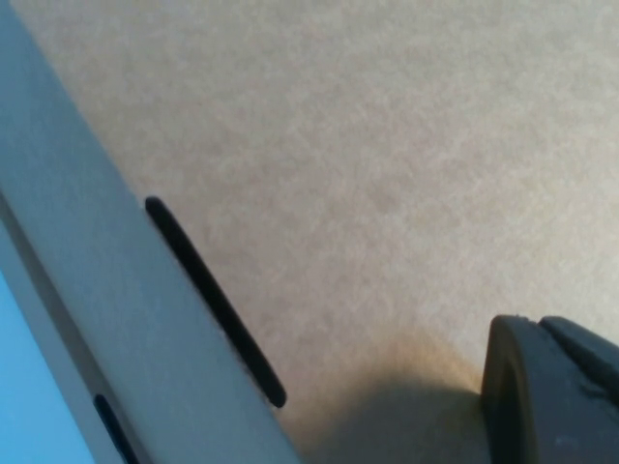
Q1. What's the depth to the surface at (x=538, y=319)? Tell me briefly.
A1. Approximately 12.3 cm.

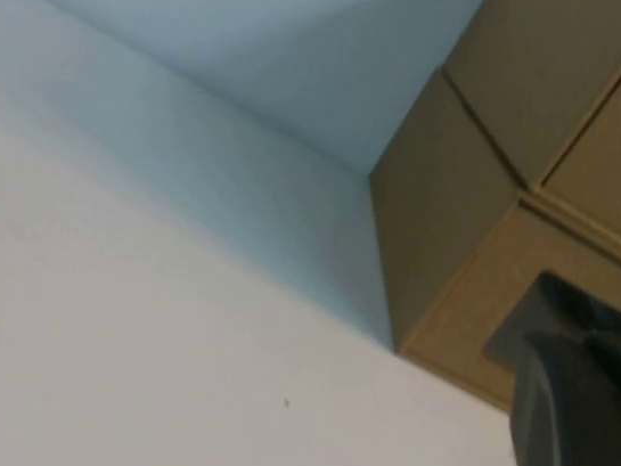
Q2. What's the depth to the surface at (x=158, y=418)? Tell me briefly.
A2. Approximately 25.8 cm.

